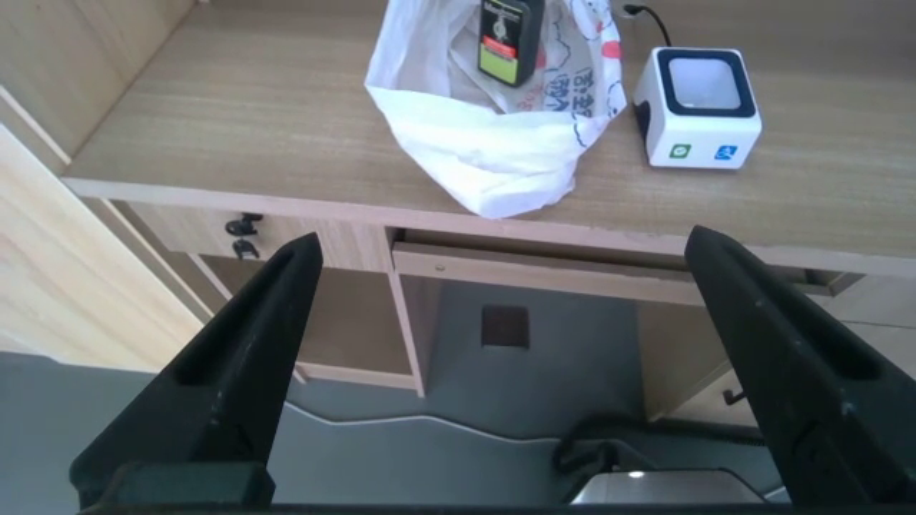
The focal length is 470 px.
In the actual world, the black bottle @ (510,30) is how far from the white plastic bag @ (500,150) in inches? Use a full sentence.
Taking depth into account, the black bottle @ (510,30) and the white plastic bag @ (500,150) are 6.7 inches apart.

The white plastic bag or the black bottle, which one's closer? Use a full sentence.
Of the black bottle and the white plastic bag, nearest the camera position is the white plastic bag.

